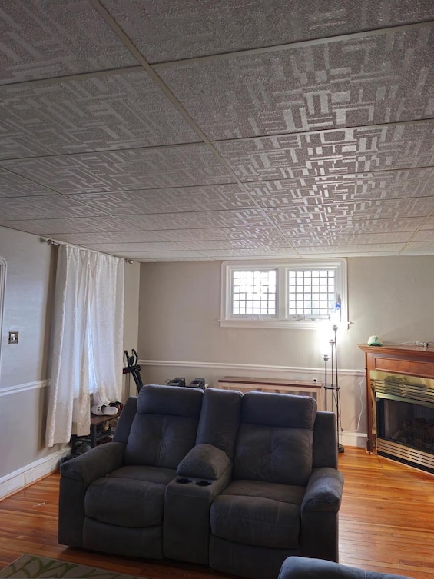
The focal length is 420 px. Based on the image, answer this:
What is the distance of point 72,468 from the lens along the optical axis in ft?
9.89

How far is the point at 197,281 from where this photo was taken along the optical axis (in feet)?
20.2

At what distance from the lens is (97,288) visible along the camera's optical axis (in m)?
5.11

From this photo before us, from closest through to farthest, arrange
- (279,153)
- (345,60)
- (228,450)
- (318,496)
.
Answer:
(345,60)
(279,153)
(318,496)
(228,450)

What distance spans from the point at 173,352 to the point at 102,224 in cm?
296

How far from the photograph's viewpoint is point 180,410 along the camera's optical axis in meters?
3.57

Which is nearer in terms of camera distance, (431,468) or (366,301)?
(431,468)

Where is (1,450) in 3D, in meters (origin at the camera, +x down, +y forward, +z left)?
(1.45, 3.84, 1.93)

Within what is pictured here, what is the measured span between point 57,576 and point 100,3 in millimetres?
3036

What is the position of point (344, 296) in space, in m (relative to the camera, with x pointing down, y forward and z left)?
(0.09, 5.51, -1.69)

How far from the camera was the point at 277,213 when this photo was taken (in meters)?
3.15

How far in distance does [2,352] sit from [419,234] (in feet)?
13.1

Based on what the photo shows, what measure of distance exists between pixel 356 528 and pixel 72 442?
3.11m

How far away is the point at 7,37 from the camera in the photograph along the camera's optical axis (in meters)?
1.15

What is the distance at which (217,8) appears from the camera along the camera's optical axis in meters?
1.02

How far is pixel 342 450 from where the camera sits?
5164mm

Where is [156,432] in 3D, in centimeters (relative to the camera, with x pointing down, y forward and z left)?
(119, 354, 51)

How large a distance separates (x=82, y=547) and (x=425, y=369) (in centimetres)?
368

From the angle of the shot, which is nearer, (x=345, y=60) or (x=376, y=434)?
(x=345, y=60)

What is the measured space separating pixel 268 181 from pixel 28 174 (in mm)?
1342

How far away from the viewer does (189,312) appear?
20.3 feet

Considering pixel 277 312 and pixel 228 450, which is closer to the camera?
pixel 228 450

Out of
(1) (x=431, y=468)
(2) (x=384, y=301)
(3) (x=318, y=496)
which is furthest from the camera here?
(2) (x=384, y=301)
